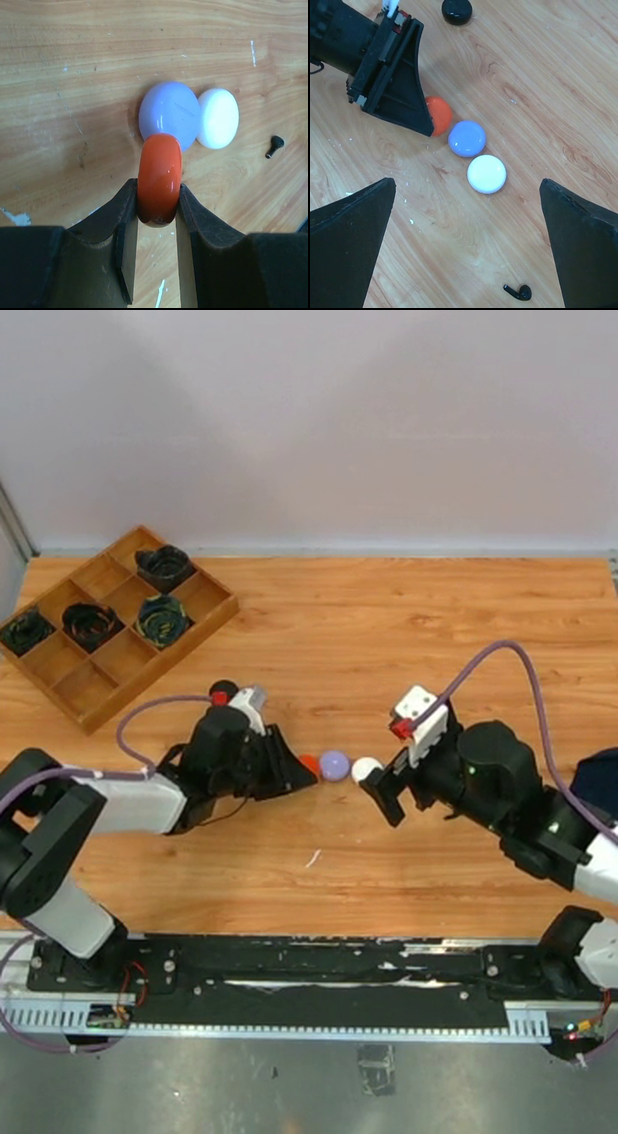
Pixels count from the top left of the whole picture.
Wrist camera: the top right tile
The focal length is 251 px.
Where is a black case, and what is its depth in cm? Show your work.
Position in the image: (457, 9)
Opposite edges: (442, 12), (472, 12)
Apparent span = 472 - 442 = 30 px
Real span ~ 4.6 cm
Depth = focal length * real span / apparent span = 251 * 4.6 / 30 = 38.5 cm
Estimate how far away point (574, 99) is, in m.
0.384
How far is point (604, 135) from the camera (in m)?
0.371
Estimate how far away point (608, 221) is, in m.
0.085
